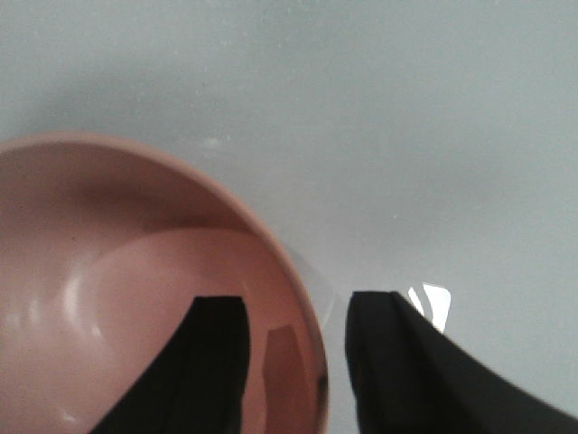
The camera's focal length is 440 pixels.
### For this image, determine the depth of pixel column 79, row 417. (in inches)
6.2 inches

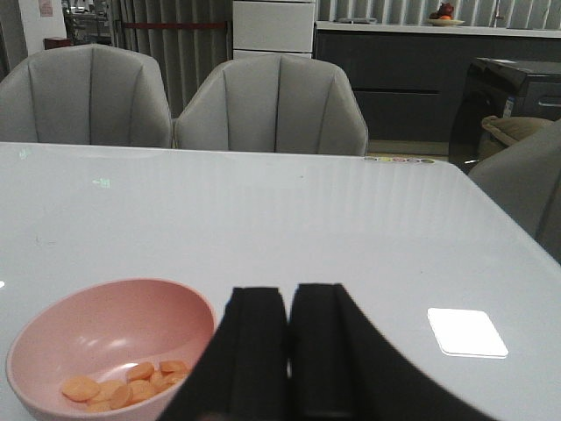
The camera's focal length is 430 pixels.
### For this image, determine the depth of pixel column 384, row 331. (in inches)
15.7 inches

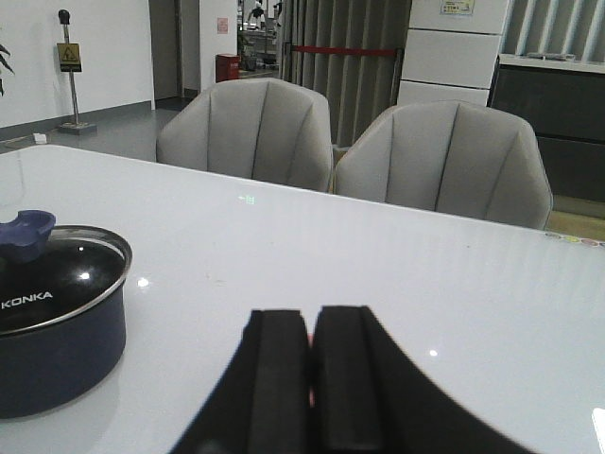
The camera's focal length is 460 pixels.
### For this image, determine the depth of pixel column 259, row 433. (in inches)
3.0 inches

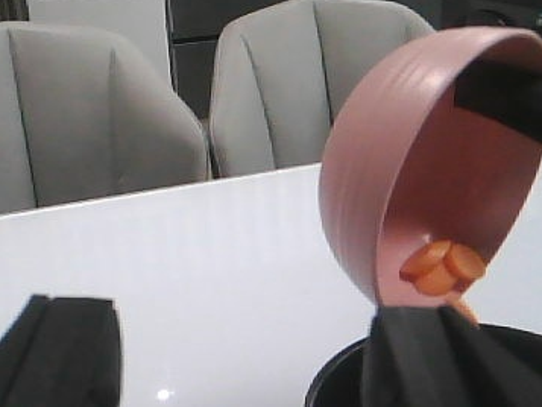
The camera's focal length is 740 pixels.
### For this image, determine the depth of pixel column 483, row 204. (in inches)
15.1 inches

